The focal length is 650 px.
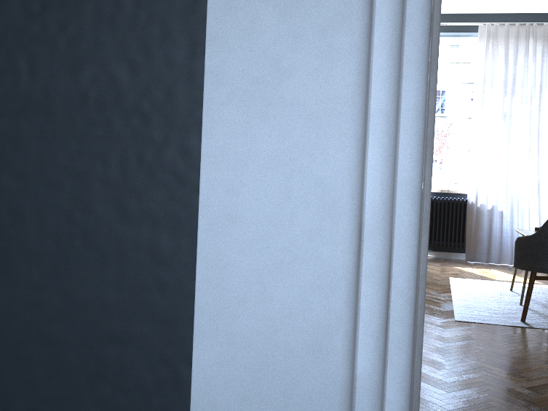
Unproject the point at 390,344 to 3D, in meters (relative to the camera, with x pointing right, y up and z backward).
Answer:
(0.06, -0.07, -0.32)

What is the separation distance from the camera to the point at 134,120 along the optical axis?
0.35 m

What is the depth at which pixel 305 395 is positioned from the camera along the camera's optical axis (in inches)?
12.0

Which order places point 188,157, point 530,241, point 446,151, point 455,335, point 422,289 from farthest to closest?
point 446,151 → point 530,241 → point 455,335 → point 422,289 → point 188,157

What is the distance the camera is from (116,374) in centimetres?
36

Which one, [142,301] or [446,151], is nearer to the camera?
[142,301]

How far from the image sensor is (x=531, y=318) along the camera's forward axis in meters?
4.38

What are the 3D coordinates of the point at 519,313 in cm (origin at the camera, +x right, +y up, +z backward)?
(176, -77, -457)

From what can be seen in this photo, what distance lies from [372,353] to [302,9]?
0.55ft

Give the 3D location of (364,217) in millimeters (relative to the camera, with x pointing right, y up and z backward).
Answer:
(43, -6, -309)

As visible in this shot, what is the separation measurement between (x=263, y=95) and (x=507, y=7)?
796 centimetres

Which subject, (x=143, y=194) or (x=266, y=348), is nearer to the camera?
(x=266, y=348)

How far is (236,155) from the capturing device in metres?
0.31

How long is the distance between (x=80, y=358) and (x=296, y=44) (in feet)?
0.69

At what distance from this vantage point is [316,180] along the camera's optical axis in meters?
0.30

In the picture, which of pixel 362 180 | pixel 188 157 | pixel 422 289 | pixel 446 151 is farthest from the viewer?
pixel 446 151

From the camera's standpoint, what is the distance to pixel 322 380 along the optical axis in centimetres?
30

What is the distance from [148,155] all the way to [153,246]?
0.05m

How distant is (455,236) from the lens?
24.8 ft

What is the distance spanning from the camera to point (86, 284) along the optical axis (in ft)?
1.19

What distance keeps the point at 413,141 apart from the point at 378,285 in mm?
73

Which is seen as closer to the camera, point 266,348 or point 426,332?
point 266,348

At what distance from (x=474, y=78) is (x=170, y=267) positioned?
315 inches
